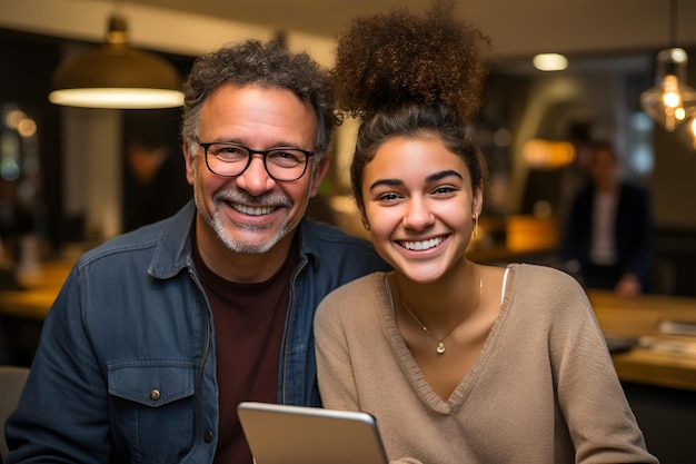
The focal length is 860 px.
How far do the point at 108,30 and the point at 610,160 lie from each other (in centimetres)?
312

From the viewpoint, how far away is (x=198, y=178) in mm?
1899

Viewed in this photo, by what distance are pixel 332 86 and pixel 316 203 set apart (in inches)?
64.4

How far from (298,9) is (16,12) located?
183cm

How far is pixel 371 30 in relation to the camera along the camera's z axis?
5.85ft

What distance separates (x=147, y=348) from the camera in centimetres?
188

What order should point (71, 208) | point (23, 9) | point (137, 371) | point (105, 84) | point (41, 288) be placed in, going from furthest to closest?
1. point (71, 208)
2. point (23, 9)
3. point (41, 288)
4. point (105, 84)
5. point (137, 371)

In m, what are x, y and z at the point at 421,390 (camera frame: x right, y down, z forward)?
(0.15, 0.31, 1.70)

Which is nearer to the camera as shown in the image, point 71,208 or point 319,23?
point 319,23

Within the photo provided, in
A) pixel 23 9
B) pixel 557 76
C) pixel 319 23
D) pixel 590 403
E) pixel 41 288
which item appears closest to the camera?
pixel 590 403

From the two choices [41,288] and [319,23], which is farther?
[319,23]

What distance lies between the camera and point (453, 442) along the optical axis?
65.9 inches

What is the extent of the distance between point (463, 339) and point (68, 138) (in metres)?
7.06

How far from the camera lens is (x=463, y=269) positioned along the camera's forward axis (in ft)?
5.76

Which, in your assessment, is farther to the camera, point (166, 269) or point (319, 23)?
point (319, 23)

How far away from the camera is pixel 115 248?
1963mm

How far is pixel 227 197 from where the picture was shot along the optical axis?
6.04 ft

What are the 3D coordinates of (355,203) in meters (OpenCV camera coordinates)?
(0.02, -0.06, 1.87)

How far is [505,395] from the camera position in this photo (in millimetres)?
1658

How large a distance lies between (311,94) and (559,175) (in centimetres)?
850

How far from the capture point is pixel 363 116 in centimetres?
179

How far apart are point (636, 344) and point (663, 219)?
502 cm

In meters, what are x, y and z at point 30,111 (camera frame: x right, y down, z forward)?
(-2.75, -1.04, 7.43)
